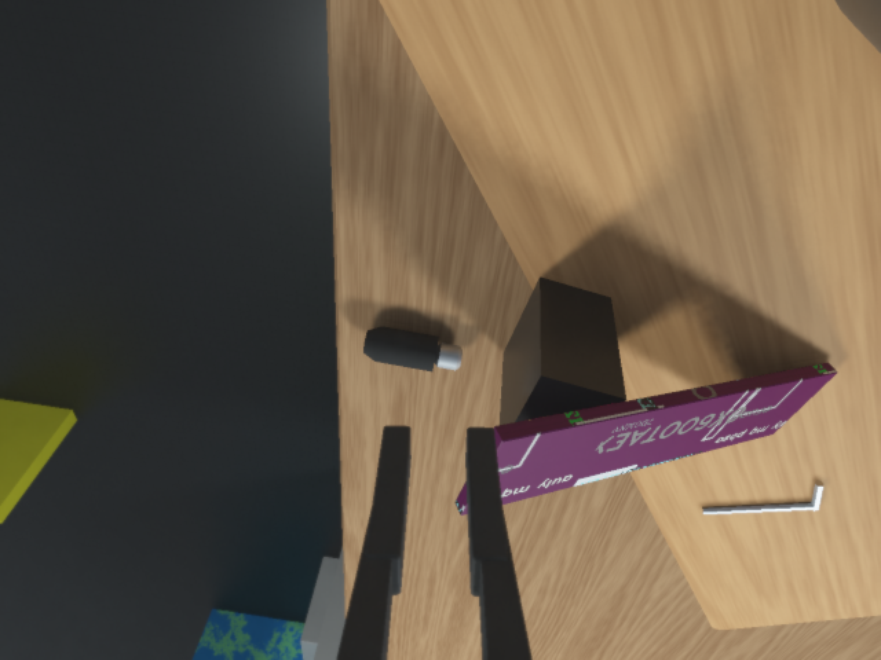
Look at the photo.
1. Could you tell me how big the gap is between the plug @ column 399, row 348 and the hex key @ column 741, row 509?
about 20.5 cm
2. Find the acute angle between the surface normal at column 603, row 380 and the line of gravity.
about 90 deg
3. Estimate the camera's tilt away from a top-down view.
about 42 deg
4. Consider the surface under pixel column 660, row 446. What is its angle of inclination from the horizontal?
about 30 deg
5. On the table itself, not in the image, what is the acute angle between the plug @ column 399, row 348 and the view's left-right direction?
about 8 deg
